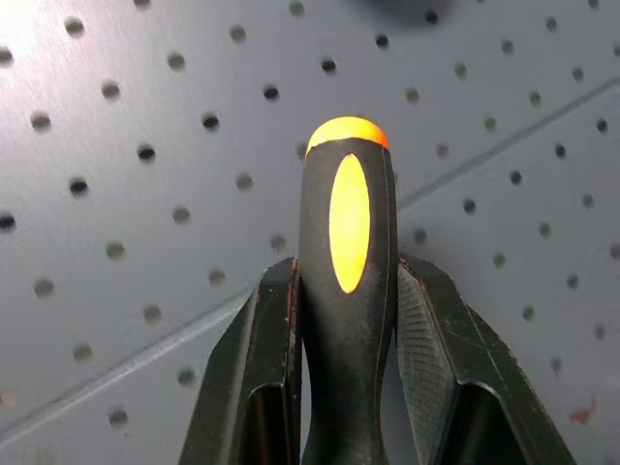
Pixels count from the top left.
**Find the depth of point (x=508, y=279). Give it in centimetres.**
15.3 centimetres

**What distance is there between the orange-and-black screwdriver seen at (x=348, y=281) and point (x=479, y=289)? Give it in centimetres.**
9.1 centimetres

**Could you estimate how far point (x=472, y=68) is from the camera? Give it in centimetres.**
15.4 centimetres

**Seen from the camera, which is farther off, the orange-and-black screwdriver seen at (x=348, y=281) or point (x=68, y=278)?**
Point (x=68, y=278)

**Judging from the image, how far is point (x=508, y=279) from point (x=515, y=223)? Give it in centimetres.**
2.3 centimetres

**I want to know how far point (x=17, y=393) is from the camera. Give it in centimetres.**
12.1 centimetres

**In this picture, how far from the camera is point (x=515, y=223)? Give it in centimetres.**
15.5 centimetres

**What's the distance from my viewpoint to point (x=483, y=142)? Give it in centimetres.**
15.4 centimetres

